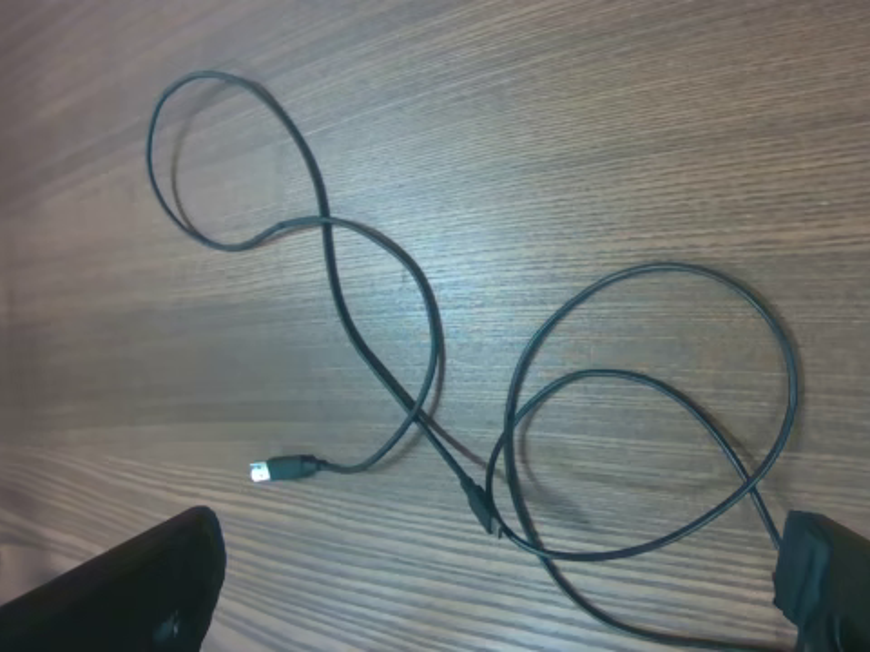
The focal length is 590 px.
Does the small plug at x=290, y=468 lie on the left-hand or right-hand side of the gripper?
left
How far must the end effector move forward until its tips are level with the small plug at x=290, y=468?
228 mm
